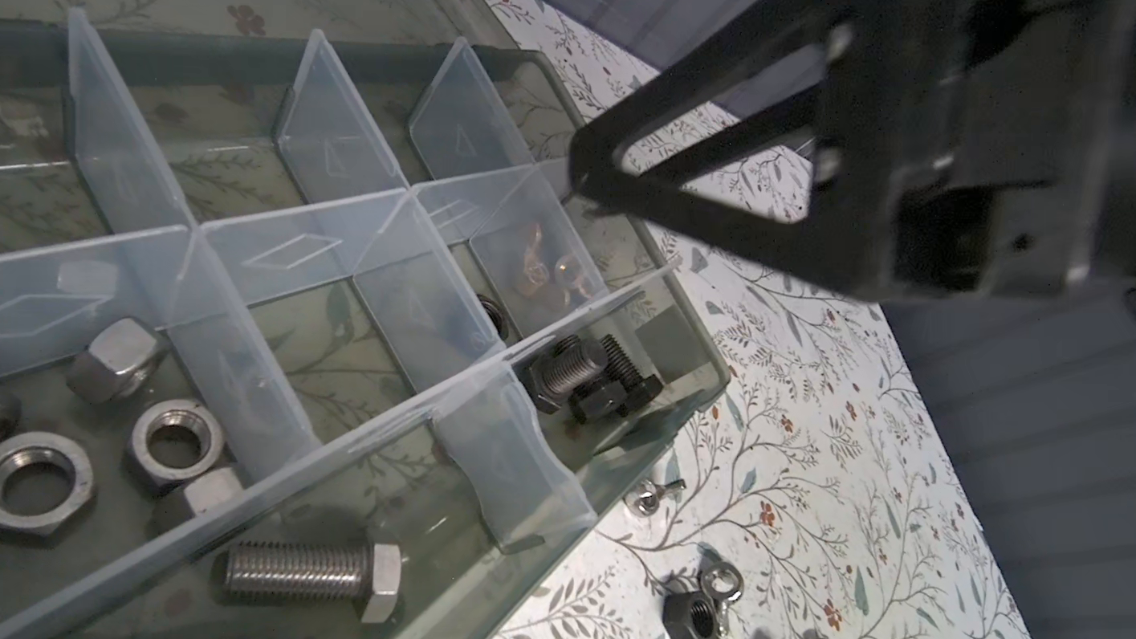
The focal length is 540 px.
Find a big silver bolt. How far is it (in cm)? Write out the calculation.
Location: (263, 569)
Edges: (213, 581), (400, 583)
Size in the image = √((400 − 213)² + (583 − 581)²) = 187 px
True size ≈ 5.2 cm
Distance = focal length × true size / size in the image = 540 × 5.2 / 187 = 15.0 cm
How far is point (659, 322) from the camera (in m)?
0.298
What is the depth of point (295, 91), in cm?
20.5
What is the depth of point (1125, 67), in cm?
9.5
